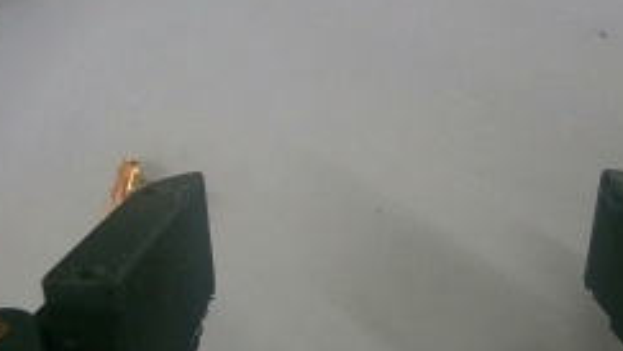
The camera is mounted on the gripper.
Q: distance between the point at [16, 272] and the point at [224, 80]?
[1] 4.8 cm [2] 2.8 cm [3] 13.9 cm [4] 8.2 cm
[4] 8.2 cm

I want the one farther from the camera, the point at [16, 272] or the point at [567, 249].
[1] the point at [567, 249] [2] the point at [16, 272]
[2] the point at [16, 272]

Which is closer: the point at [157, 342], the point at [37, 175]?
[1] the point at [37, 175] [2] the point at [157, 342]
[2] the point at [157, 342]

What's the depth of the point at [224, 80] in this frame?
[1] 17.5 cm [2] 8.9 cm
[1] 17.5 cm

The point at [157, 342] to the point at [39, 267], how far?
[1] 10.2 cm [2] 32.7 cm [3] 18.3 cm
[1] 10.2 cm

